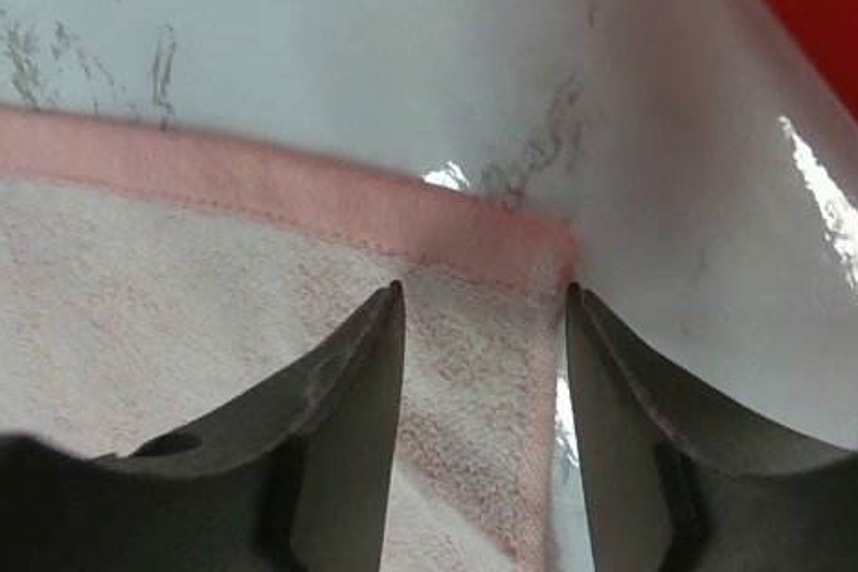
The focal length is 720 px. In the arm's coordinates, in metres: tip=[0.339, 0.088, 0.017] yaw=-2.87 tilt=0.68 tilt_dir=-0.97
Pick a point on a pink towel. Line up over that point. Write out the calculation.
Pink towel: at (114, 276)
Going straight down, the gripper lands at: (493, 293)
Error right in the picture ≈ -0.100 m
Error up in the picture ≈ -0.003 m
Picture right, in the arm's axes = (cos(yaw), sin(yaw)) = (cos(-2.87), sin(-2.87)) = (-0.963, -0.268)
Picture up, in the arm's axes = (-sin(yaw), cos(yaw)) = (0.268, -0.963)
Move = error right · picture right + error up · picture up = -0.100 · (-0.963, -0.268) + (-0.003) · (0.268, -0.963) = (0.095, 0.030) m
New position = tip + move = (0.339, 0.088) + (0.095, 0.030) = (0.434, 0.118) m
Length of the move = √(0.095² + 0.030²) = 0.100 m
Lined up to begin with (within 0.02 m)? 0.100 ≥ 0.02, so no
